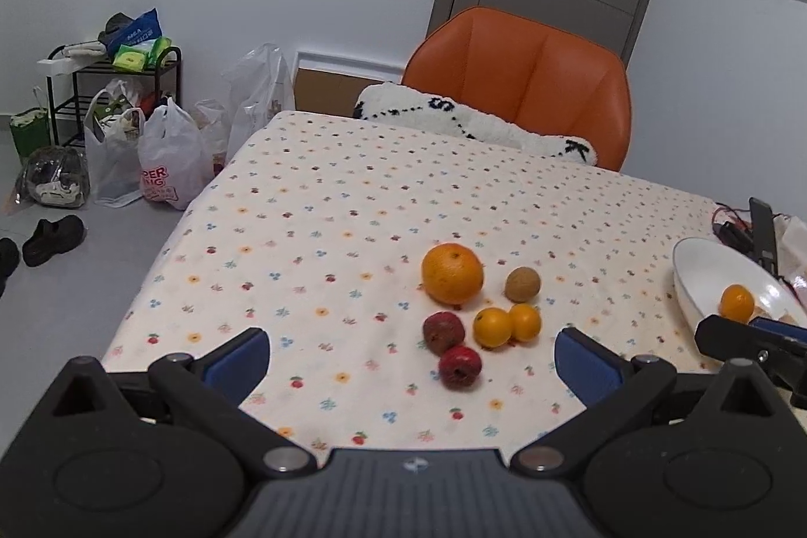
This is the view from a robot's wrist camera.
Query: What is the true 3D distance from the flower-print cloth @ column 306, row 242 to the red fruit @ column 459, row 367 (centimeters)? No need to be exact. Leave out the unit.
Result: 15
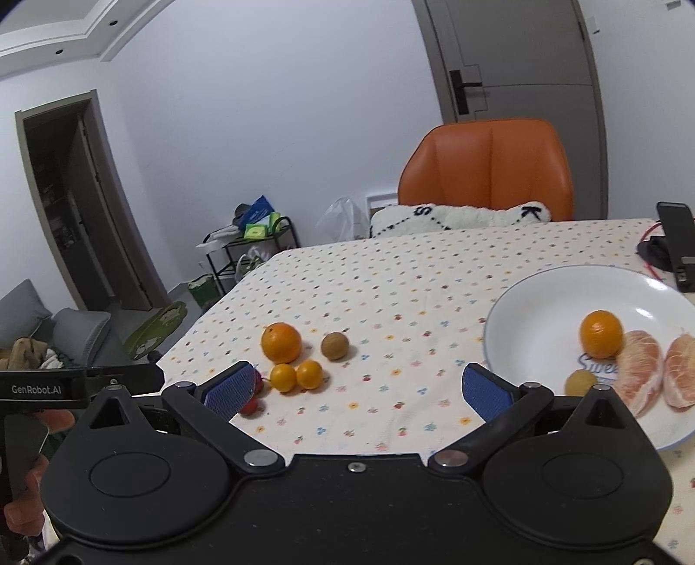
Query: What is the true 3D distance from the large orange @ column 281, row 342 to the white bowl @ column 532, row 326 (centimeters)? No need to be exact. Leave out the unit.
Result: 23
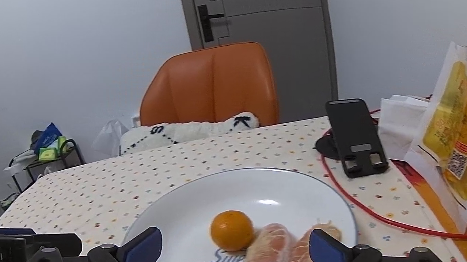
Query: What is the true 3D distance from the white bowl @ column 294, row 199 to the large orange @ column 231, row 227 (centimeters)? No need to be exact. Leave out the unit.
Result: 8
